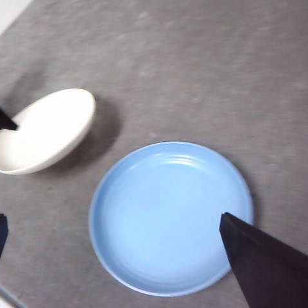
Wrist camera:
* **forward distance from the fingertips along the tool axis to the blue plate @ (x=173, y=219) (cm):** 21.0
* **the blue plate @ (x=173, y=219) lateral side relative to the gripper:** right
